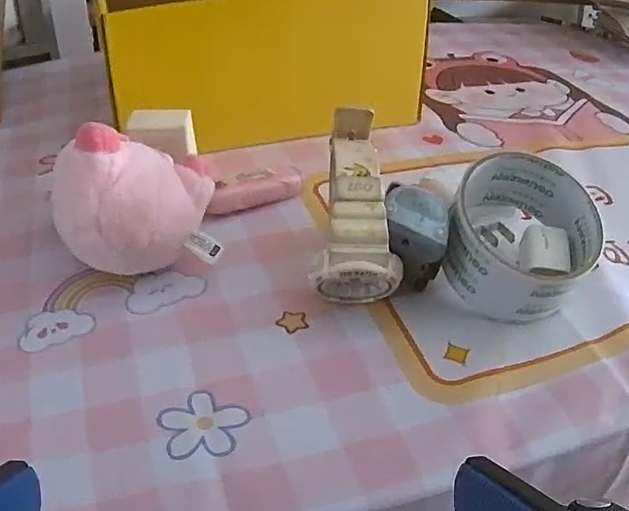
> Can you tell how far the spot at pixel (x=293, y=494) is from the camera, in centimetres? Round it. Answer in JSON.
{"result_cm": 24}
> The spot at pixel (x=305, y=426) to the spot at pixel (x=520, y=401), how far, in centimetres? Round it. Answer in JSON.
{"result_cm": 10}
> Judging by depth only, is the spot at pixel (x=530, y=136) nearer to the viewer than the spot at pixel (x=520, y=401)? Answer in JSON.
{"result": false}
